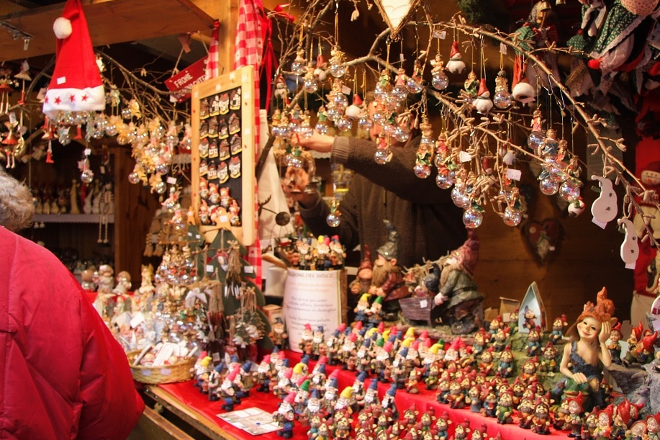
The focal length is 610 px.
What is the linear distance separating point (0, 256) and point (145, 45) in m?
3.70

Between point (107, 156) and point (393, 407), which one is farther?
point (107, 156)

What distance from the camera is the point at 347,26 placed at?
3820 mm

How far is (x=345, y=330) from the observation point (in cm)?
256

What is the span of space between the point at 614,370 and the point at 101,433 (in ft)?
4.59

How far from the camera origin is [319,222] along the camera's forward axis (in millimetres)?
3144

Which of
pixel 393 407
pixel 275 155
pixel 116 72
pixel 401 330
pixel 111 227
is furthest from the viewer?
pixel 111 227

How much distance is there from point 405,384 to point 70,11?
2.23 metres

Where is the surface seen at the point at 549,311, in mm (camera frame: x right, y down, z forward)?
(1666, 692, 4607)

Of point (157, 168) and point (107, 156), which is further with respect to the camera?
point (107, 156)

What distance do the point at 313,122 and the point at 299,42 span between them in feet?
5.30

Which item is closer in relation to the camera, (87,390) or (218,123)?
(87,390)

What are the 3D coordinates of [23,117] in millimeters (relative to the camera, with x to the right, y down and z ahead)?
(-2155, -726, 4347)

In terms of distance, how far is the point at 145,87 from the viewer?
4501 mm

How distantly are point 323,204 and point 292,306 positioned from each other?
62 cm

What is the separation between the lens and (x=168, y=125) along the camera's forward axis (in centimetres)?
372

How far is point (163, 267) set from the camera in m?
2.88

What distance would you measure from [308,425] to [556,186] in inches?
43.0

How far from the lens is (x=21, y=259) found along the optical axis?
3.76 ft

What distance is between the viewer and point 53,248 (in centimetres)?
612

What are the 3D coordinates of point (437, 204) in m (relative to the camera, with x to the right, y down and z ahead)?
(0.53, -0.08, 3.00)

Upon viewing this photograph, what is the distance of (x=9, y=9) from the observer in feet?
11.6

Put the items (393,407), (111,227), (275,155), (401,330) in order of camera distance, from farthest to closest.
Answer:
(111,227)
(275,155)
(401,330)
(393,407)
